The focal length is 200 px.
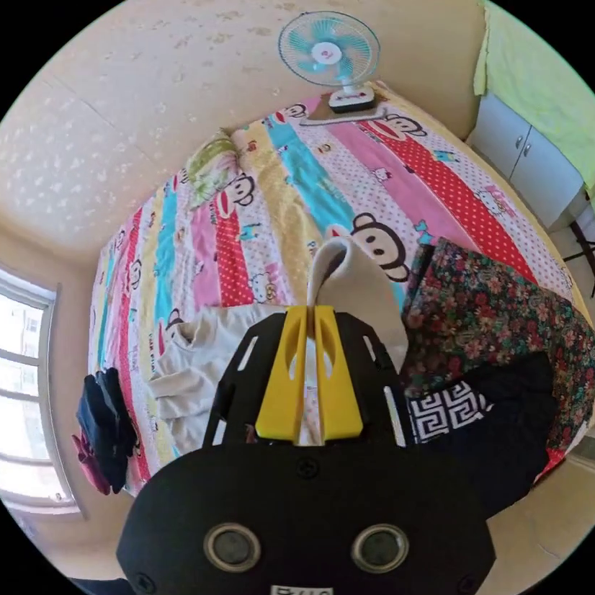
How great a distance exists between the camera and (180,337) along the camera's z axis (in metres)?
0.484

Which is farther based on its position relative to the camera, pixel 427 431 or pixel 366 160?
pixel 366 160

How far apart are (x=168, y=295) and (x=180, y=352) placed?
222 mm

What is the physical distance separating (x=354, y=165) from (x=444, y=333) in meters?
0.483

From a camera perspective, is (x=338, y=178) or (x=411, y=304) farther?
(x=338, y=178)

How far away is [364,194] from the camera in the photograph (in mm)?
447

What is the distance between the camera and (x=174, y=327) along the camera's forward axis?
54.8 centimetres

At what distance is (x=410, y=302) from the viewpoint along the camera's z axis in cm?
33.2

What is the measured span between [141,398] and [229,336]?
47.3 cm

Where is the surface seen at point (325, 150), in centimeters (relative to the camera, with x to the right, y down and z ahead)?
(8.4, -46.4, 54.4)

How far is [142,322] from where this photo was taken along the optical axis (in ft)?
2.046

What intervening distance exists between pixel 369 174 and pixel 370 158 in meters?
0.071

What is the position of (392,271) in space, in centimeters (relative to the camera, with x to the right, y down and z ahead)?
(18.7, -5.4, 36.9)

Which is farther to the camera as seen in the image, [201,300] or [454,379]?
[201,300]

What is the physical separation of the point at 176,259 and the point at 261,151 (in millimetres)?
515

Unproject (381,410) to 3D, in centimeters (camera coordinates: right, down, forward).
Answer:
(2.9, 3.9, 5.9)

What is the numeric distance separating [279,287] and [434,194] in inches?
17.07

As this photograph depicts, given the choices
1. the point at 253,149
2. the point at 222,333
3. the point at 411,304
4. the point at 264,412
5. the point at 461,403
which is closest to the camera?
the point at 264,412

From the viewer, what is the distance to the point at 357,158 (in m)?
0.490

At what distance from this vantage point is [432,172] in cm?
39.2

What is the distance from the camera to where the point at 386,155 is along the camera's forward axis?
0.460 meters

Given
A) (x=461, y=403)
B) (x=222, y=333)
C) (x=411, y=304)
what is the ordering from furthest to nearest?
(x=222, y=333) > (x=411, y=304) > (x=461, y=403)

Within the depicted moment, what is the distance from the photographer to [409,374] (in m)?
0.296
